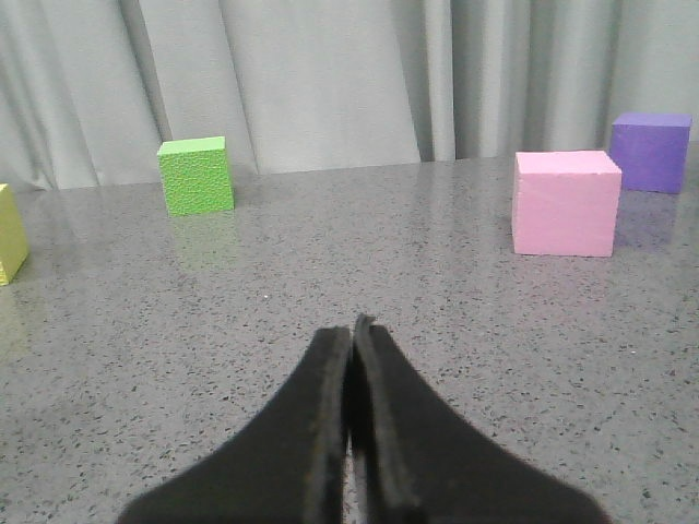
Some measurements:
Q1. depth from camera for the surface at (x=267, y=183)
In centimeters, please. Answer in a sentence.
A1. The camera is separated from the surface at (x=267, y=183) by 59.5 centimeters.

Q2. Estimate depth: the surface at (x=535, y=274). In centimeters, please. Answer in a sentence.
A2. The camera is separated from the surface at (x=535, y=274) by 34.8 centimeters.

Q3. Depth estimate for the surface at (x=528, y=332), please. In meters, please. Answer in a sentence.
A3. Measured from the camera, the surface at (x=528, y=332) is 0.286 meters away.

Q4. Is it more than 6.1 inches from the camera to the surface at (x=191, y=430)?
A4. Yes

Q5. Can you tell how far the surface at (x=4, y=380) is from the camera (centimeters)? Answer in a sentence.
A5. The surface at (x=4, y=380) is at a depth of 27.8 centimeters.

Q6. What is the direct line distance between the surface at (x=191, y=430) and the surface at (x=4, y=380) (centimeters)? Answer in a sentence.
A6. The straight-line distance between the surface at (x=191, y=430) and the surface at (x=4, y=380) is 11.9 centimeters.

